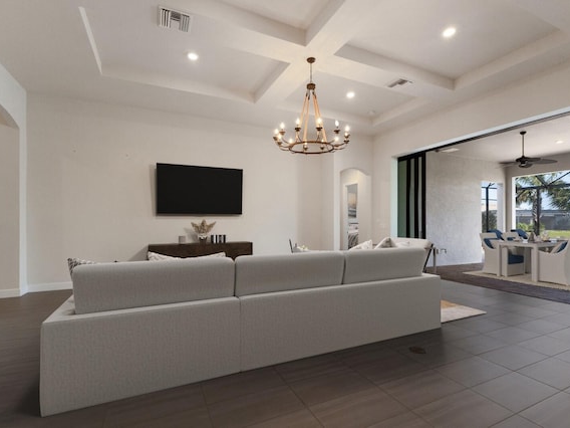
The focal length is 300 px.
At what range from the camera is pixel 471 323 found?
3.44 m

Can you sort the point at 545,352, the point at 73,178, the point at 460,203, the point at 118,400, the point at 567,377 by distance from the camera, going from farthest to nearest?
the point at 460,203 > the point at 73,178 > the point at 545,352 > the point at 567,377 > the point at 118,400

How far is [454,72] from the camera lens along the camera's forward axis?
471 centimetres

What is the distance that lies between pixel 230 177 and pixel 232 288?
4223mm

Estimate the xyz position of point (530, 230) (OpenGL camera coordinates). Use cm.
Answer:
(812, -55, -1007)

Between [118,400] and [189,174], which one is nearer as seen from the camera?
[118,400]

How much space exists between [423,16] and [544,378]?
3.58m

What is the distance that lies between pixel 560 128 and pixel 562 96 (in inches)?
123

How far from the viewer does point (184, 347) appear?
207 cm

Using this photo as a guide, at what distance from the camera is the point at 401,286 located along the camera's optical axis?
117 inches

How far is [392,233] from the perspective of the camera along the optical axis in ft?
23.0

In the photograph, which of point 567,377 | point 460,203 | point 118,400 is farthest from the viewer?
point 460,203

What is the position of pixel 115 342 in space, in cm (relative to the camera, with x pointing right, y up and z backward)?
(-108, -81, -187)

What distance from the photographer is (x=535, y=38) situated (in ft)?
12.5

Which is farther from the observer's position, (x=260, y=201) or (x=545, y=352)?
(x=260, y=201)

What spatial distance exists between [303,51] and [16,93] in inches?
170

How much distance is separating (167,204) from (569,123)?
8.18 metres

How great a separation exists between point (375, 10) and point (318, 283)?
2.81 m

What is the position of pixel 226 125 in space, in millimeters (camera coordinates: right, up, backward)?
(-1248, 1876, -6280)

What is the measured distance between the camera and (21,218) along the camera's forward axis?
4558 mm

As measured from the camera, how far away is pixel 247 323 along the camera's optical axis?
7.47ft

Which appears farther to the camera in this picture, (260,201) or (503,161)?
(503,161)

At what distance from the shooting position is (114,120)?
5373mm
